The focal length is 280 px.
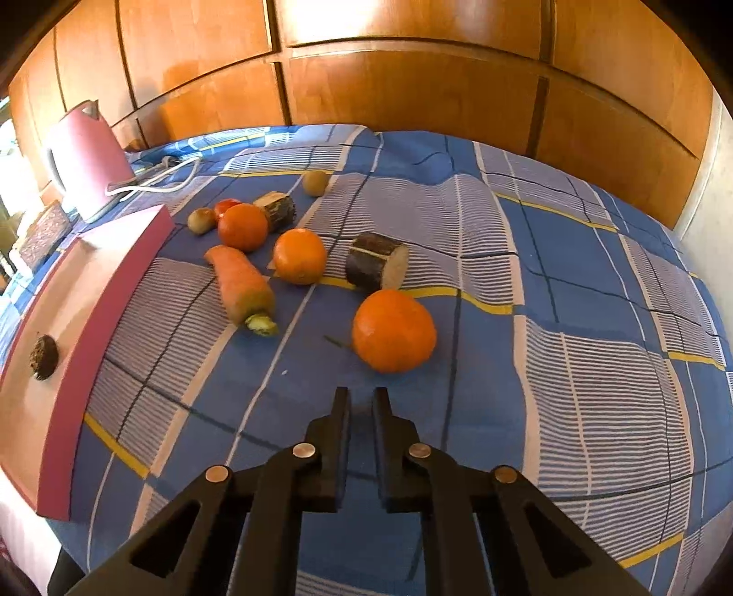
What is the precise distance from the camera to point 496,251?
0.180m

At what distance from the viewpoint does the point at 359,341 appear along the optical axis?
0.131 meters

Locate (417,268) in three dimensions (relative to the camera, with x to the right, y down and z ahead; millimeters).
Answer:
(38, -33, 182)

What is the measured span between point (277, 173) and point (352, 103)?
178 millimetres

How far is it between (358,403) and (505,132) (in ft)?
1.377

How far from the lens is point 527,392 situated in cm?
12.0

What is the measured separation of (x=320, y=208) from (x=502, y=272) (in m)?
0.162

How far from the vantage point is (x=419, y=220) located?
0.705ft

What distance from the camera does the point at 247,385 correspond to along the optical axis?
0.136 metres

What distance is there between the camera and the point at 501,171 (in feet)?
0.868

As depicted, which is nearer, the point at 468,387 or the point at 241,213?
the point at 468,387

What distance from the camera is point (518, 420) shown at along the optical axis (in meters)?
0.111

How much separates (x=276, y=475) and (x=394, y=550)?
67 millimetres

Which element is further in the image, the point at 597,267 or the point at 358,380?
the point at 597,267

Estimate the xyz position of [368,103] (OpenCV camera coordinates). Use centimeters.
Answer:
(1.1, -31.9, 32.7)

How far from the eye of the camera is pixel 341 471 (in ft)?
0.239

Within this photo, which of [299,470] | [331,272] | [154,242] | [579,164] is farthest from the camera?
[579,164]
